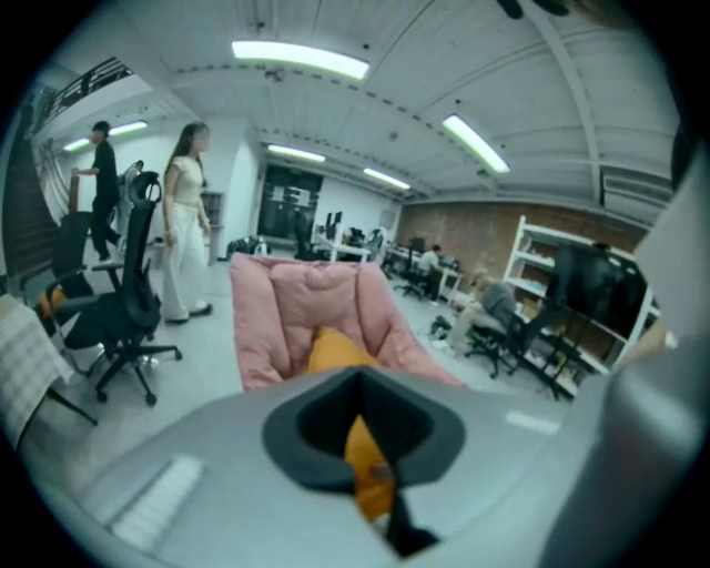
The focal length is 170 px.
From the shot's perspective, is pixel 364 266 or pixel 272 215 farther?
pixel 272 215

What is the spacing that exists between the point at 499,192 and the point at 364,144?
9.648 ft

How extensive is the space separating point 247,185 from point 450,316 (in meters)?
5.054

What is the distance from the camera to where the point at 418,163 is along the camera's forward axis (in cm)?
306.3

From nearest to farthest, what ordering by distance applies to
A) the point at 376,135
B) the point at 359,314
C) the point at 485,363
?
the point at 359,314, the point at 485,363, the point at 376,135

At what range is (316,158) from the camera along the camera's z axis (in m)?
3.023

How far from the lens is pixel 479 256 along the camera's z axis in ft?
9.821

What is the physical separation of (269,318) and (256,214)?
5231 mm

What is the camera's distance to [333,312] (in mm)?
625

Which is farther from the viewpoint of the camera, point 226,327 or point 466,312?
point 466,312

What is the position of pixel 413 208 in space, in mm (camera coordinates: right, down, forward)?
(1871, -2570, 5141)

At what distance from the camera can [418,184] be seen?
4023 millimetres

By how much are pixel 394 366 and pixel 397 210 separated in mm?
5611

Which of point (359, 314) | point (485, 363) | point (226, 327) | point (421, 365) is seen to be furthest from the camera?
point (485, 363)

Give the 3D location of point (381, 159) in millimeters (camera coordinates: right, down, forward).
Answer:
(556, -2940, 3346)

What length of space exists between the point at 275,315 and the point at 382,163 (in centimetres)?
444.1

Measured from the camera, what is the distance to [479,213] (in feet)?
9.988

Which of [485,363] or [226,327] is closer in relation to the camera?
[226,327]

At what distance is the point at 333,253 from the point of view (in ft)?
7.756

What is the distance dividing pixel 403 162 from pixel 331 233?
248.5 cm

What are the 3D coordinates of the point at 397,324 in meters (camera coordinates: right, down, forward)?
(0.170, 0.167, 0.679)

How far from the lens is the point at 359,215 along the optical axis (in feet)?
16.440

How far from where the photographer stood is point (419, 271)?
3289 millimetres
